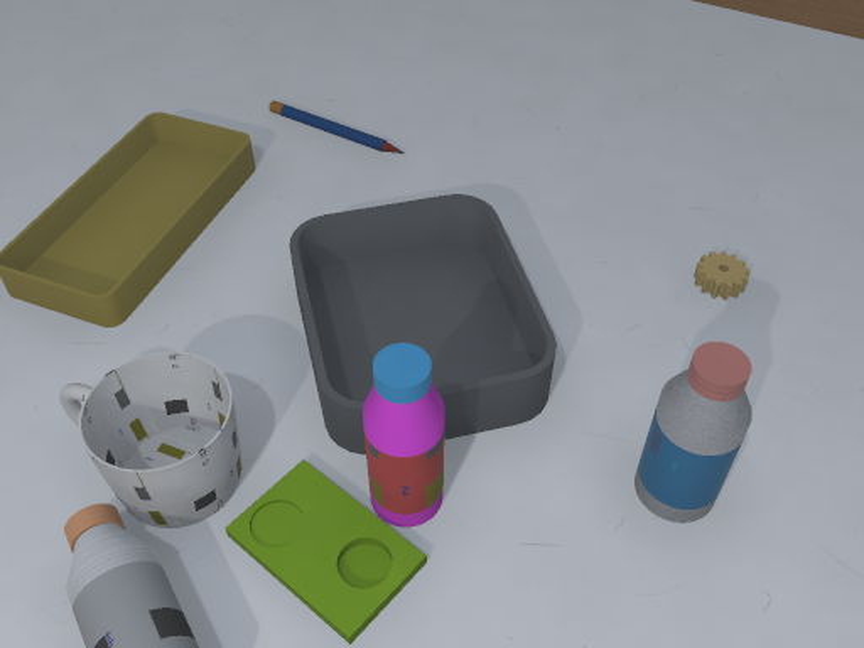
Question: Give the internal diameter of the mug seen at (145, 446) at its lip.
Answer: 8.2 cm

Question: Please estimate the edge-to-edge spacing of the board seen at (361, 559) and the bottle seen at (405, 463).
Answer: 0.4 cm

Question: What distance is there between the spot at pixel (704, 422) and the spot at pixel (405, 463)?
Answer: 15.9 cm

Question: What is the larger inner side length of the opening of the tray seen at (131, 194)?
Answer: 20.4 cm

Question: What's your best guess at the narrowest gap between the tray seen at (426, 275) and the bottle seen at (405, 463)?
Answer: 1.1 cm

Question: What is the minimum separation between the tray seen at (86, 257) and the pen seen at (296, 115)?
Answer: 6.7 cm

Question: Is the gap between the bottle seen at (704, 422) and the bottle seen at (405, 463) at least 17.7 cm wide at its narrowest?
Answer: no

